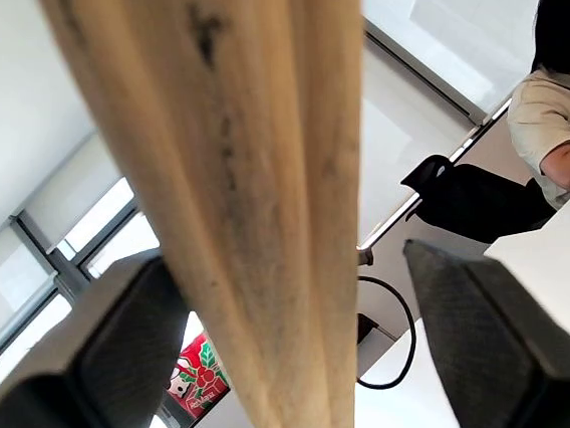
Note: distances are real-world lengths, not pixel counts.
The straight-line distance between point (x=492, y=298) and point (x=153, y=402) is 8cm.
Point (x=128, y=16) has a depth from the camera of 4cm.
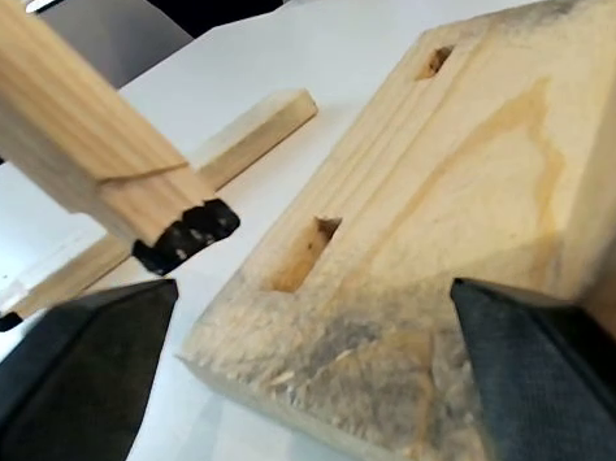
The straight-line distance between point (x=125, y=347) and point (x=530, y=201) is 11cm.
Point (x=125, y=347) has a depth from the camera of 7cm.
